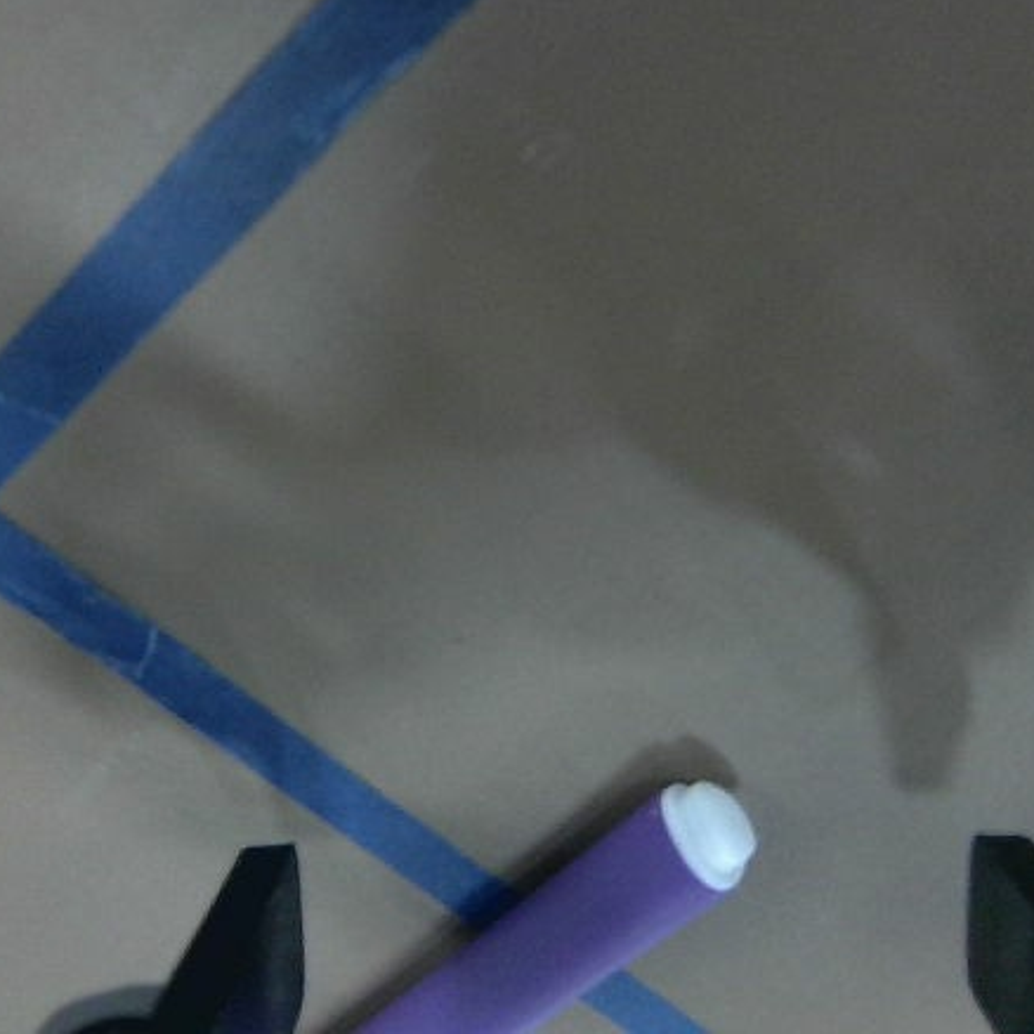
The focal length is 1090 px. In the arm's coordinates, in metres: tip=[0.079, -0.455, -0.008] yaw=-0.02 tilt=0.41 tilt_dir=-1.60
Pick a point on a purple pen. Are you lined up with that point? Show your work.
Purple pen: pixel (572, 921)
Going straight down, the gripper lands at: (626, 863)
Offset right in the picture ≈ -0.008 m
Offset up in the picture ≈ -0.001 m
Picture right, in the arm's axes = (cos(yaw), sin(yaw)) = (cos(-0.02), sin(-0.02)) = (1.000, -0.020)
Picture up, in the arm's axes = (-sin(yaw), cos(yaw)) = (0.020, 1.000)
Move = offset right × picture right + offset up × picture up = -0.008 × (1.000, -0.020) + (-0.001) × (0.020, 1.000) = (-0.008, -0.001) m
Target = tip + move = (0.079, -0.455) + (-0.008, -0.001) = (0.071, -0.456) m
Distance to move = √((-0.008)² + (-0.001)²) = 0.008 m
Lined up (within 0.02 m)? 0.008 < 0.02, so yes
